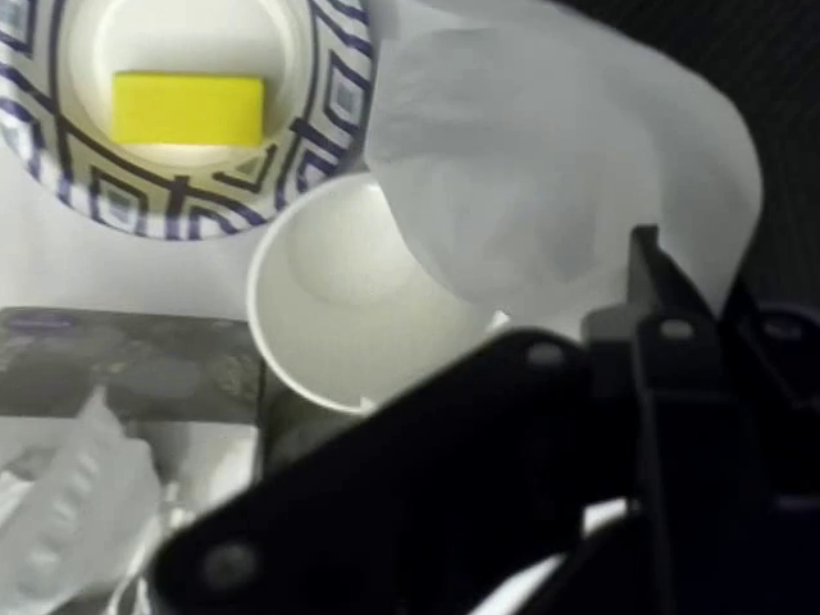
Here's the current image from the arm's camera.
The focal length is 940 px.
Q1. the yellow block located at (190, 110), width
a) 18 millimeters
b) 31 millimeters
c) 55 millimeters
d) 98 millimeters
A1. b) 31 millimeters

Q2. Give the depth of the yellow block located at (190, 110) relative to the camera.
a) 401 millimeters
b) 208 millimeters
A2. a) 401 millimeters

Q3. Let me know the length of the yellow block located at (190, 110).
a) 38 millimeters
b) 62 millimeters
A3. b) 62 millimeters

